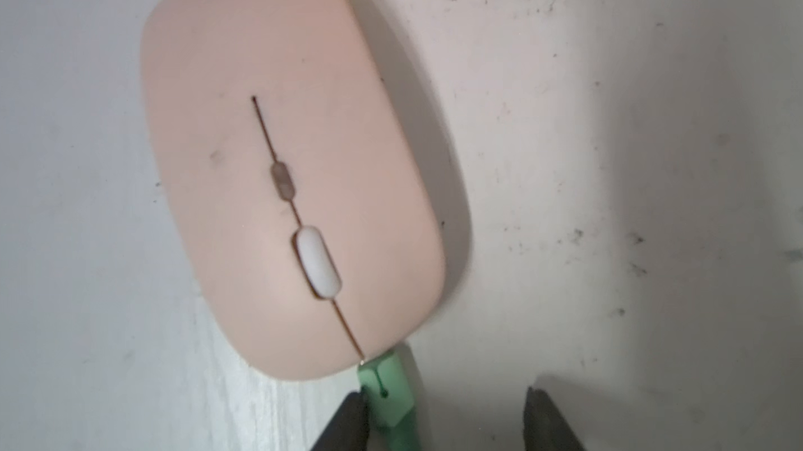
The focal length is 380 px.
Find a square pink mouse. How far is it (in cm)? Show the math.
Position in the image: (294, 183)
Edges: (171, 211), (397, 120)
Size in pixels = sqrt((397 - 171)^2 + (211 - 120)^2) = 244 px
Actual size: about 5.4 cm
Distance = focal length * actual size / size in pixels = 380 * 5.4 / 244 = 8.4 cm
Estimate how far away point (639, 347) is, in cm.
9.4
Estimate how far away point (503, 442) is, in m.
0.091
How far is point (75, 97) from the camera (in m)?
0.108
